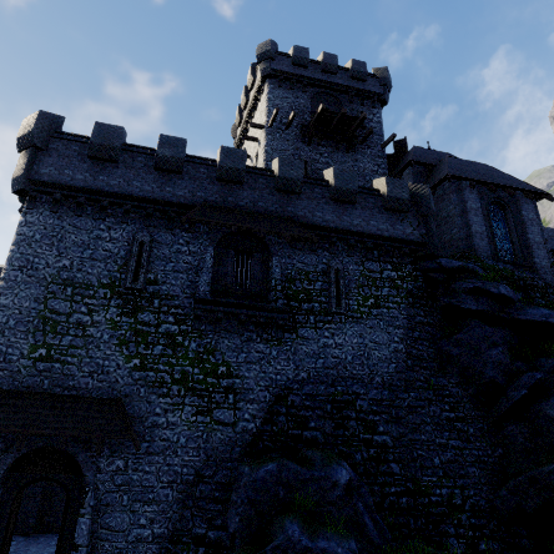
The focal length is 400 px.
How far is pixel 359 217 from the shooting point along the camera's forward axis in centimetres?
2083

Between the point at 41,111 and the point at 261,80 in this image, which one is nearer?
the point at 41,111

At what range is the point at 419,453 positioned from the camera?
1775 cm

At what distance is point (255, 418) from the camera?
16705mm

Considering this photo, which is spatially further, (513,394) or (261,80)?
(261,80)

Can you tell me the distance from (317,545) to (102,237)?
44.4 ft

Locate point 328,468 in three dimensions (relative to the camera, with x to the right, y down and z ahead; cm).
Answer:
(169, 641, 1454)

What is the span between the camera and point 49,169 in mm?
16615

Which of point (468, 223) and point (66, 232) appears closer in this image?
point (66, 232)

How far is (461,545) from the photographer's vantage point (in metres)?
16.5

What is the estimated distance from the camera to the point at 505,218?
24.8 m

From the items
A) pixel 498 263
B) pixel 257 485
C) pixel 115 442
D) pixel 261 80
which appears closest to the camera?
pixel 257 485

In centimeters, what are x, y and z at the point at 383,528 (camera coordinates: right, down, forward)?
(363, 865, 1532)

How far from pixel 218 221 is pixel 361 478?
11.7 metres

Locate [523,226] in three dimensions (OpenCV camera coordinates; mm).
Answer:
(14316, -3094, 24445)

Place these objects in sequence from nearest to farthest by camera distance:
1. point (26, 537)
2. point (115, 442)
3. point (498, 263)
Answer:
1. point (115, 442)
2. point (26, 537)
3. point (498, 263)

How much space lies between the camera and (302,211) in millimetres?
19911

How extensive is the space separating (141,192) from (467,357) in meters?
16.8

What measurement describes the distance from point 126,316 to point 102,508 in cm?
664

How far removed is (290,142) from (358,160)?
5452 mm

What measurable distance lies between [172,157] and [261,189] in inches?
180

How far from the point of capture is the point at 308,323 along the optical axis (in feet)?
61.1

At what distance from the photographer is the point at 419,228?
71.4ft
